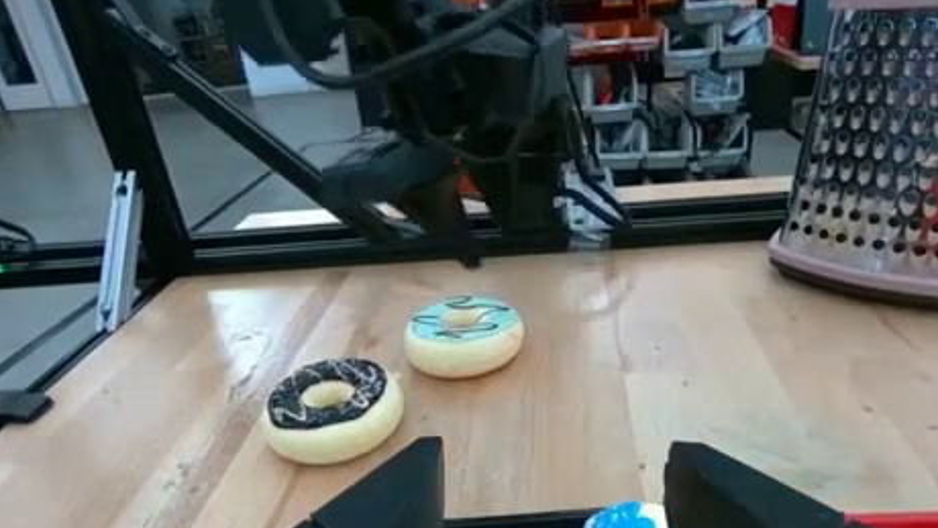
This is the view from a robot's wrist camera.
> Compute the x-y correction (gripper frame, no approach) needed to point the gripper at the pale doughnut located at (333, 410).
9.9 cm left / 10.9 cm down
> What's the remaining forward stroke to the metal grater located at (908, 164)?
35.1 cm
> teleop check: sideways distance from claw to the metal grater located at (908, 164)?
26.6 cm right
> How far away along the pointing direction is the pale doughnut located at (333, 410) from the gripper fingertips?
24.5 cm
